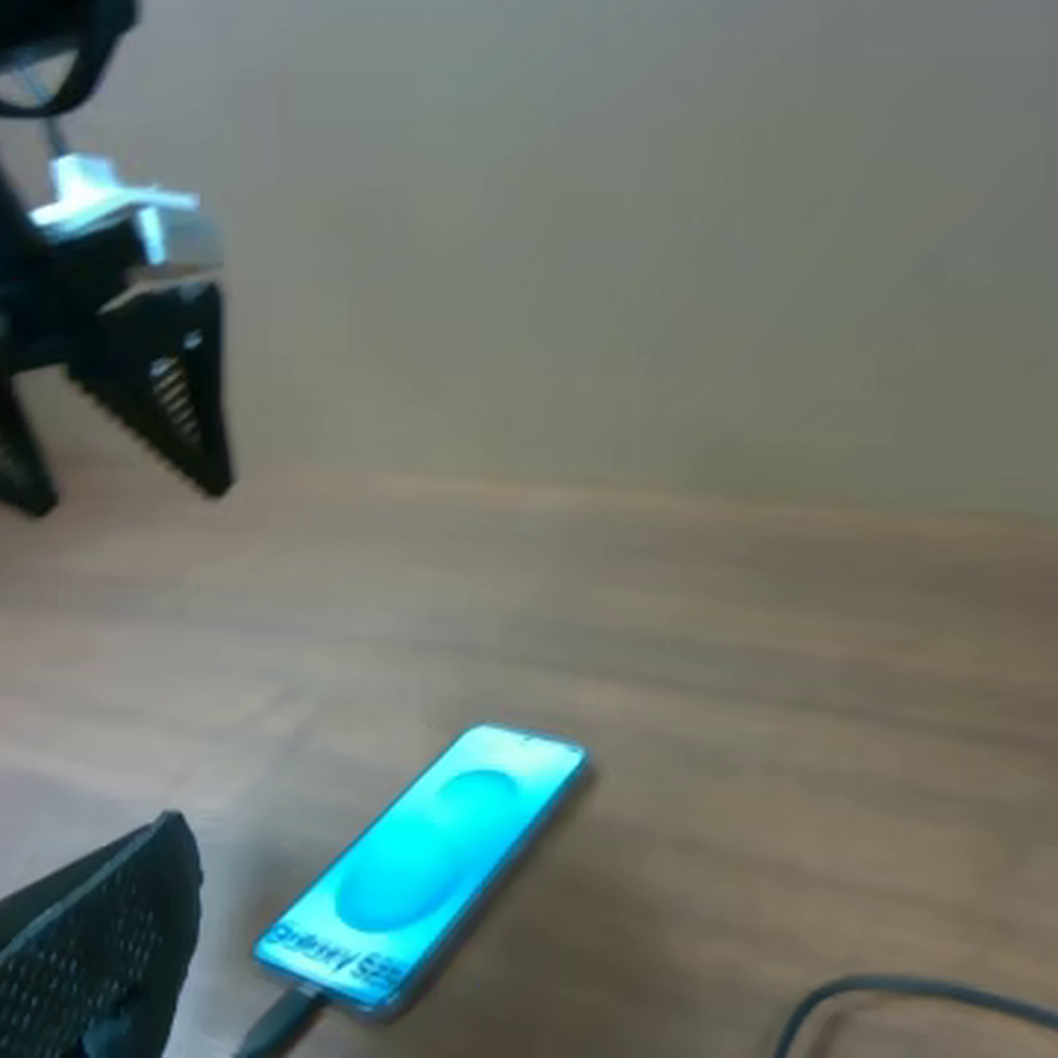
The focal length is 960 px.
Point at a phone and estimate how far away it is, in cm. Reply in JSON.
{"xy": [371, 924], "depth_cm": 35.6}
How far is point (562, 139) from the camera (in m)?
0.63
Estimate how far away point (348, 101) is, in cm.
67.7
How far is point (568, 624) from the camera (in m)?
0.56
